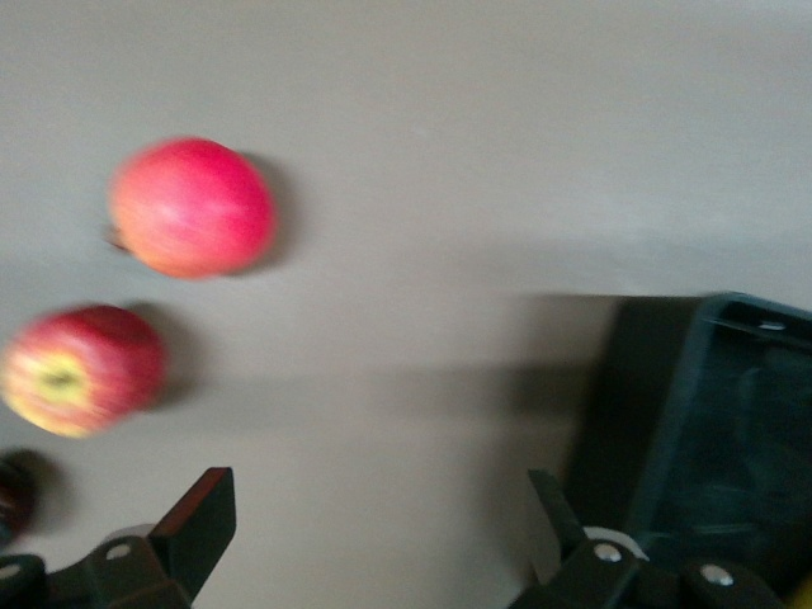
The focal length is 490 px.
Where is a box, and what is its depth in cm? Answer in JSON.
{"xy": [711, 420], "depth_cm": 32.7}
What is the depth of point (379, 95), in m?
0.30
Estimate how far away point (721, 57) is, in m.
0.30
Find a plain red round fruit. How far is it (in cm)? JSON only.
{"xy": [192, 207], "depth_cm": 23.4}
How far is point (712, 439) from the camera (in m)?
0.33
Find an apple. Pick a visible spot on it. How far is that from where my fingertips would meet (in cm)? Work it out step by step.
Where the fingertips would meet: at (379, 495), depth ≈ 16.4 cm
Apple: at (80, 368), depth ≈ 24.8 cm
Forward = object depth − fingertip depth = 24.8 − 16.4 = 8.4 cm
Right of the fingertips ≈ -15.7 cm
Down from the fingertips ≈ -3.2 cm
Distance = √(forward² + right² + down²) = √(8.4² + (-15.7)² + (-3.2)²) = 18.1 cm
